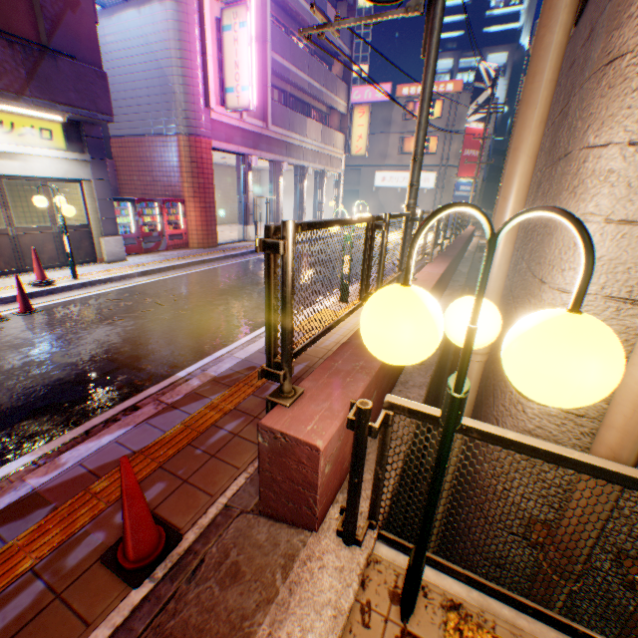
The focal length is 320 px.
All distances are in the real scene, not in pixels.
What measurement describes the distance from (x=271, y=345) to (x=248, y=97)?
14058mm

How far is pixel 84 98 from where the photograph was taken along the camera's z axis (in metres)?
8.53

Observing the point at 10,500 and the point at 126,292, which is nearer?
the point at 10,500

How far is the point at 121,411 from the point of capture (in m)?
4.08

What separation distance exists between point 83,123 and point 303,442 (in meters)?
12.0

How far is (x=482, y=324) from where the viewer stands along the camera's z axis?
61.4 inches

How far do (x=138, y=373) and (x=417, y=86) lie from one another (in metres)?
35.6

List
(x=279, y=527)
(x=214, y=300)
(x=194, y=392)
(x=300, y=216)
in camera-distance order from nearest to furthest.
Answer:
(x=279, y=527) < (x=194, y=392) < (x=214, y=300) < (x=300, y=216)

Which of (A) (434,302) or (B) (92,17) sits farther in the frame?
(B) (92,17)

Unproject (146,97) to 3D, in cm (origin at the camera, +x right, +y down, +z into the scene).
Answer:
(-707, -906, 1303)

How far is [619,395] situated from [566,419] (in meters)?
0.51

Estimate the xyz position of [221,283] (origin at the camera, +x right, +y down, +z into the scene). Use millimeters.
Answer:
(-3042, -1108, 9984)

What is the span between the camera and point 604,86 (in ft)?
5.62

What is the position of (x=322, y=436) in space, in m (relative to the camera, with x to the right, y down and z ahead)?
(0.02, 0.76, 2.08)

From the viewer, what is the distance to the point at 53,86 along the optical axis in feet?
26.0

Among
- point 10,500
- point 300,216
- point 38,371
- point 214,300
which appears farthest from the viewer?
point 300,216

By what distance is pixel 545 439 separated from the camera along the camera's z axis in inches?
87.5

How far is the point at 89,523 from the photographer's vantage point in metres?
2.49

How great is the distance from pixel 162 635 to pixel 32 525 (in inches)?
58.3

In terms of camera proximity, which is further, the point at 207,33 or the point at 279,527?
the point at 207,33

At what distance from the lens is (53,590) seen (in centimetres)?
207

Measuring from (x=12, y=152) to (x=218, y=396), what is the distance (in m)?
9.22

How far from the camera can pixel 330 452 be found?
2170mm
